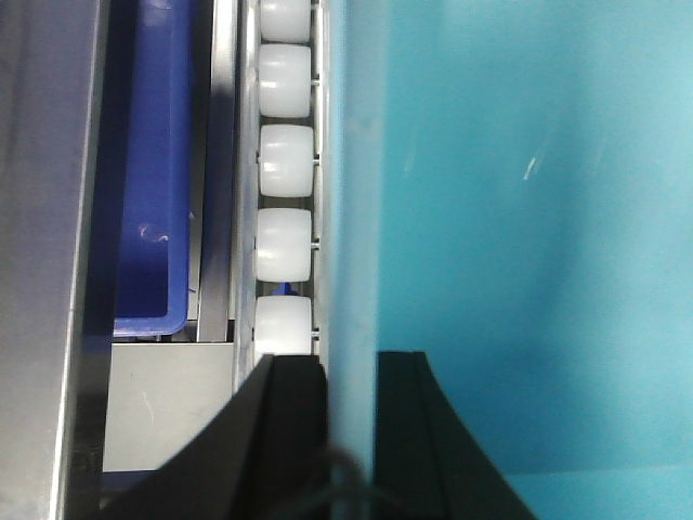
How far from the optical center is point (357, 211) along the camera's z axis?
0.08m

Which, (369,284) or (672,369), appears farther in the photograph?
(672,369)

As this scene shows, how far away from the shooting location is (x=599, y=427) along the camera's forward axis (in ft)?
0.69

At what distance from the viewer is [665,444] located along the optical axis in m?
0.21

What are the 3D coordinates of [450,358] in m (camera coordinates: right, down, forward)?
(0.047, 0.049, 0.214)

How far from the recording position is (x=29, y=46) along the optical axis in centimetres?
21.9

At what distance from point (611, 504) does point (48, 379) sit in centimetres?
22.1

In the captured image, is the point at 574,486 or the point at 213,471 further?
the point at 574,486

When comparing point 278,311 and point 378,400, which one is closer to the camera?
point 378,400

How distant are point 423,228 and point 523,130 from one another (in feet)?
0.18

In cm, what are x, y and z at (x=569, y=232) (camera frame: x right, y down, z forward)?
(9.4, -0.2, 21.4)

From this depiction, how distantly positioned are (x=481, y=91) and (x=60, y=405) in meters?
0.20

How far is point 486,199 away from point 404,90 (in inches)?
2.30

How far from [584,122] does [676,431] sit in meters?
0.13

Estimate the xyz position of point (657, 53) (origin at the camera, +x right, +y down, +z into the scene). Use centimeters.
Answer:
(12.8, -7.2, 21.2)

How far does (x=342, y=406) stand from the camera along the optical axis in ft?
0.27

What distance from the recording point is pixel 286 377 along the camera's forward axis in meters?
0.10

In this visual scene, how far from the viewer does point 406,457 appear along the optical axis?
77mm

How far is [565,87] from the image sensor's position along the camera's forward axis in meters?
0.21

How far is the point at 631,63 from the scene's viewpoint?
0.696ft

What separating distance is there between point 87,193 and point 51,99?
4.1 centimetres
